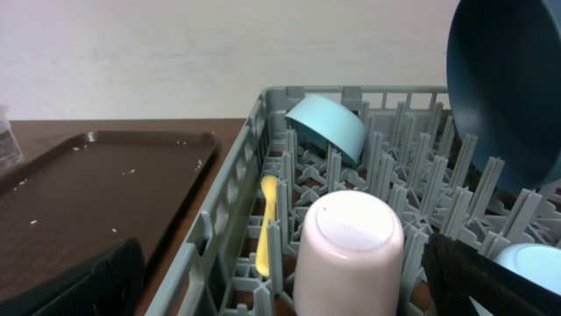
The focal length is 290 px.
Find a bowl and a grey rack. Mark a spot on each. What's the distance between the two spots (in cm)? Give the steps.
Bowl: pixel (324, 122), depth ≈ 34.4 cm
Grey rack: pixel (414, 172), depth ≈ 37.0 cm
Difference in the image plane ≈ 13.6 cm
Depth difference = 37.0 - 34.4 = 2.6 cm
Straight-line distance = √(difference in the image plane² + depth difference²) = √(13.6² + 2.6²) = 13.8 cm
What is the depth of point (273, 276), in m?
0.246
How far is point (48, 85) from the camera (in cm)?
62.7
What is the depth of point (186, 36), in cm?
55.6
